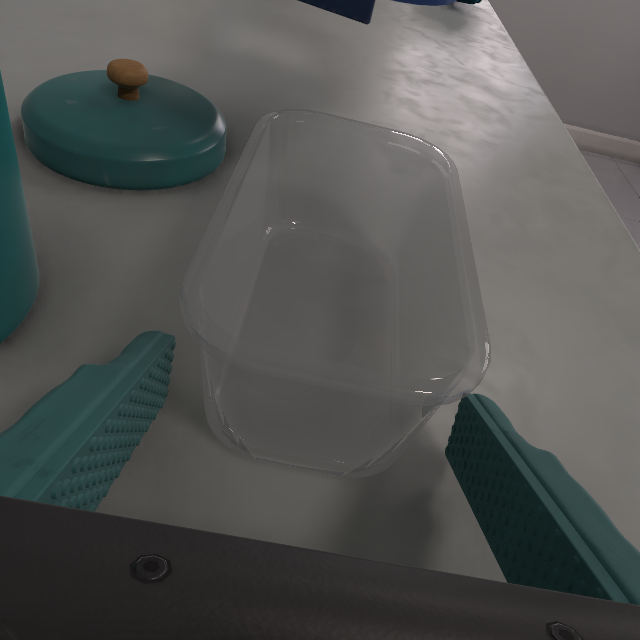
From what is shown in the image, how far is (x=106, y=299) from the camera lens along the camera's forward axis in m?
0.225

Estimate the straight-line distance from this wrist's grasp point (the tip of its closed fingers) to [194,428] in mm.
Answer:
43

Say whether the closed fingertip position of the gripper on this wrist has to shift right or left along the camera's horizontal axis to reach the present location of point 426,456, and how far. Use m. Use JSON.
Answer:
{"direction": "right", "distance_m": 0.041}

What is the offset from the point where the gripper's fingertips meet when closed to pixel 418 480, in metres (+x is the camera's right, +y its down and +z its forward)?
(0.036, 0.030, 0.007)

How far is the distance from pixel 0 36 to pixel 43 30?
1.36 inches

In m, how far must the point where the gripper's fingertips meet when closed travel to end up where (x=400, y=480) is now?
0.043

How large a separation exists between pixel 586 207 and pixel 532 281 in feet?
0.397

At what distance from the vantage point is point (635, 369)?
0.853ft

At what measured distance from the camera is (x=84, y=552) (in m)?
0.063

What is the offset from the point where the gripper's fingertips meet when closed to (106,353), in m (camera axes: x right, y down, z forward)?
(-0.078, -0.013, 0.021)

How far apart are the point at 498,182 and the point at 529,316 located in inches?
5.64

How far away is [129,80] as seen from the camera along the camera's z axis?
289 mm

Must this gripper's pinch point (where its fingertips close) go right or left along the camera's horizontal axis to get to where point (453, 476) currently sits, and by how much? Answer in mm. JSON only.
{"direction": "right", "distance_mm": 49}

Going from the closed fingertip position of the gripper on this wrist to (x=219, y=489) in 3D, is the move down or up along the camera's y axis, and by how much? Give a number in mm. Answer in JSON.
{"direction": "down", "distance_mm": 28}

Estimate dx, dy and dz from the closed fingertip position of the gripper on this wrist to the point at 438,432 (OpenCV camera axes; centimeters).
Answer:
(4.7, 1.7, 2.5)

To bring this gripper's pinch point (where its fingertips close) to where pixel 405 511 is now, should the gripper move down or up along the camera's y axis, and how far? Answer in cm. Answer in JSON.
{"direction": "down", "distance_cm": 3.8}

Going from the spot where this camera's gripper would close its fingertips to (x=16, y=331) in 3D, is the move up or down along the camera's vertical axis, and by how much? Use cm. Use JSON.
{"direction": "up", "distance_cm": 2.1}

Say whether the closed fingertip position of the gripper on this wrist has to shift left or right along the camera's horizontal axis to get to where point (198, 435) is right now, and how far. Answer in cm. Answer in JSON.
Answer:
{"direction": "left", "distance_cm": 4.0}

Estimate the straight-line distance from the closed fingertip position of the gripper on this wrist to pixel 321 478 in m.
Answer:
0.028

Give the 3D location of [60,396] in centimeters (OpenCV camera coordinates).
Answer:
(-5.7, 1.7, 12.0)
